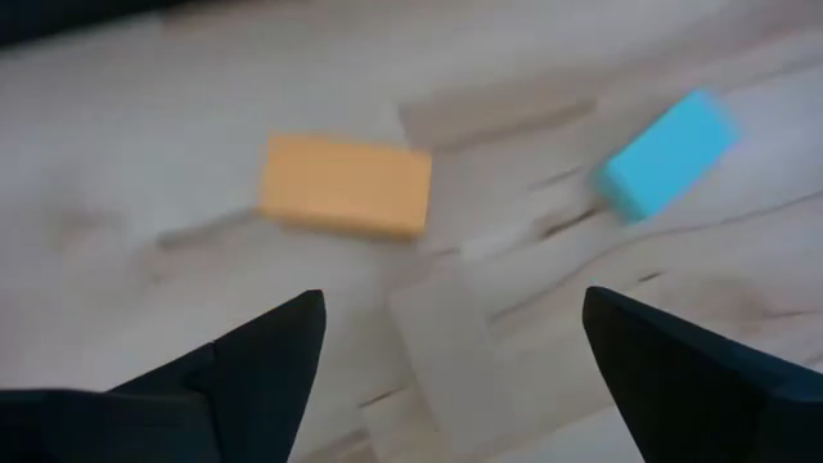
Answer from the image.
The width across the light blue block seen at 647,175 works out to 0.030 m.
